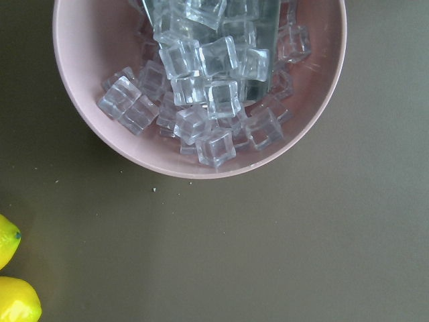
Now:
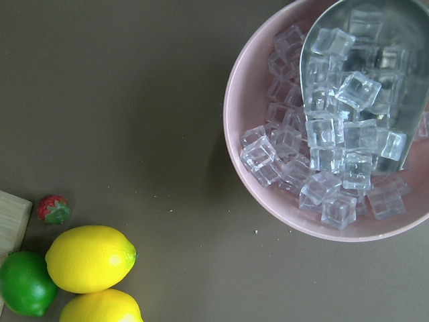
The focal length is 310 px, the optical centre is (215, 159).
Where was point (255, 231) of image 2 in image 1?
[153, 189]
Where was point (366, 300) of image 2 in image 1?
[279, 241]
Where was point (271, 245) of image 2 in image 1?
[172, 202]
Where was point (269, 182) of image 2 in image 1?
[142, 130]
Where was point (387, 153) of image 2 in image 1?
[251, 74]
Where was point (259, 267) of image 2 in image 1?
[163, 226]
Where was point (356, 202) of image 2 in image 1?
[231, 136]
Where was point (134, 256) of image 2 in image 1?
[14, 236]
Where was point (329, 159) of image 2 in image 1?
[189, 90]
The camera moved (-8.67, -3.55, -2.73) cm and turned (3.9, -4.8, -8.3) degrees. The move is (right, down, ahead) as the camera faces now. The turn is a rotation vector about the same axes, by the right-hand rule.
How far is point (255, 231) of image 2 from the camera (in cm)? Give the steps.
Match in image 1: (153, 189)
Lens distortion: small
With the camera's turn undone = (153, 189) rotated by (-3.9, 4.8, 8.3) degrees = (174, 202)
Disparity in x = 174 - 255 = -81 px
Pixels from centre = 174 - 215 = -41 px
Depth = (focal length × move right - pixels from centre × move ahead) / disparity = (310 × (-8.67) - (-41) × (-2.73)) / (-81) = (-2687.7 - 111.93) / (-81) = -2799.63 / (-81) = 34.6 cm
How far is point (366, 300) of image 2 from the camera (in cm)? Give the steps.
Match in image 1: (279, 241)
Lens distortion: small
With the camera's turn undone = (279, 241) rotated by (-3.9, 4.8, 8.3) degrees = (294, 277)
Disparity in x = 294 - 366 = -72 px
Pixels from centre = 294 - 215 = 79 px
Depth = (focal length × move right - pixels from centre × move ahead) / disparity = (310 × (-8.67) - 79 × (-2.73)) / (-72) = (-2687.7 - (-215.67)) / (-72) = -2472.03 / (-72) = 34.3 cm
